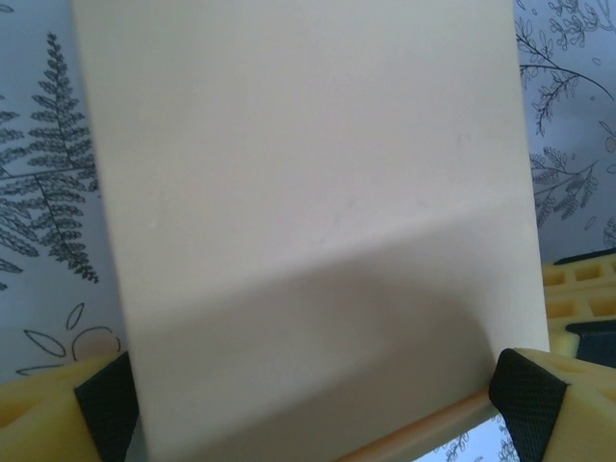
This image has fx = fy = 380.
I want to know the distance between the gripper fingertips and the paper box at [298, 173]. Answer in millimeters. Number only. 50
